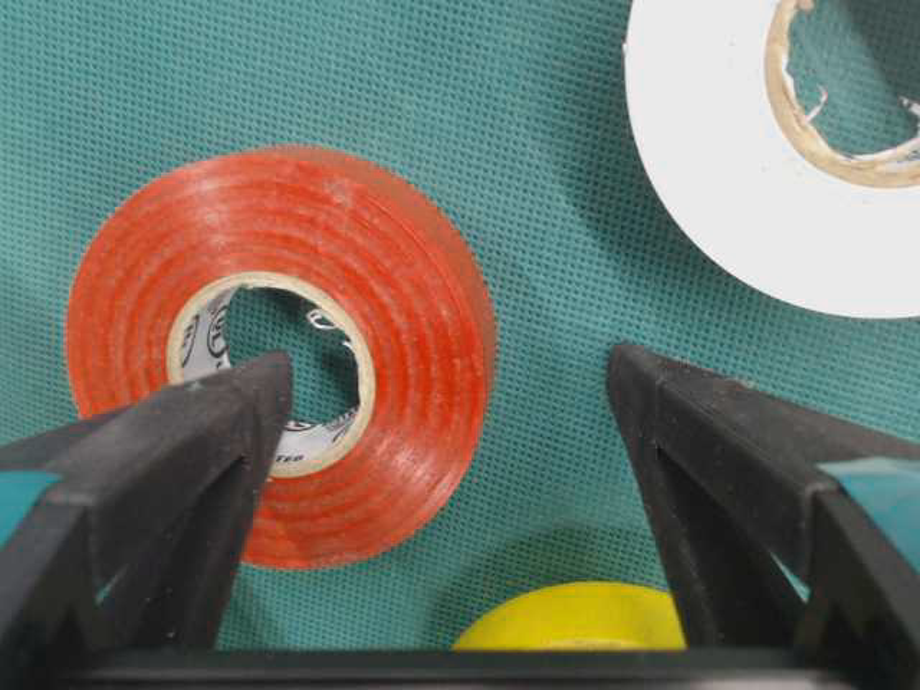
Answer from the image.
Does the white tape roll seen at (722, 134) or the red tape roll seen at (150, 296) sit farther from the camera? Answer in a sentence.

Comparing how far the white tape roll seen at (722, 134) and the red tape roll seen at (150, 296) are from the camera, the farther is the red tape roll.

